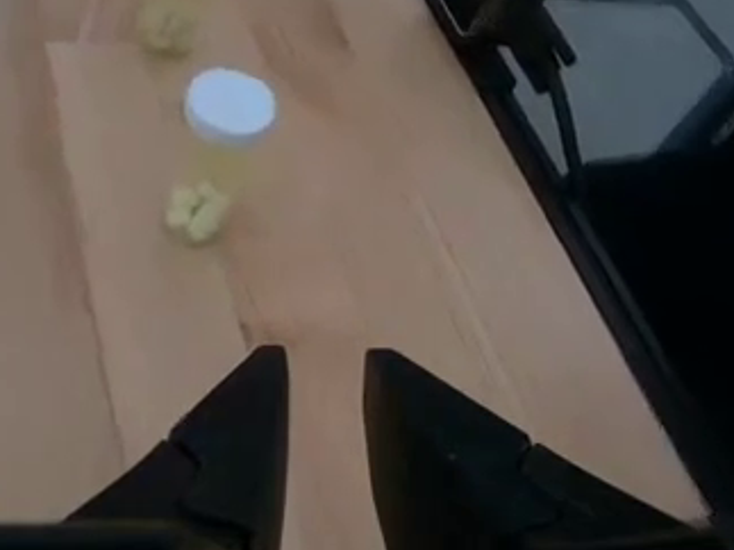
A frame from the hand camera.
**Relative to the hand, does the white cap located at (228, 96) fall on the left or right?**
left

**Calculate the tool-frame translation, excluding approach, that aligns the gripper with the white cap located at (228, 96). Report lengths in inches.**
left by 0.9 inches, up by 1.1 inches

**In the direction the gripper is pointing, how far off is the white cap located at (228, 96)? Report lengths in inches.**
approx. 4.8 inches

